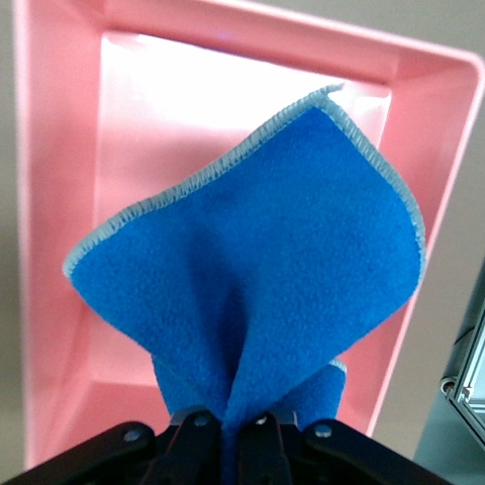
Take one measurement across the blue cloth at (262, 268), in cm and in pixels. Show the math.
True span ≈ 11.9 cm
Endpoints: (196, 174), (343, 382)
Span in the image = √((343 - 196)² + (382 - 174)²) = 255 px
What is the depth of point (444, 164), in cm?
23.8
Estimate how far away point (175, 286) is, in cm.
14.9
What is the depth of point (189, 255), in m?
0.16
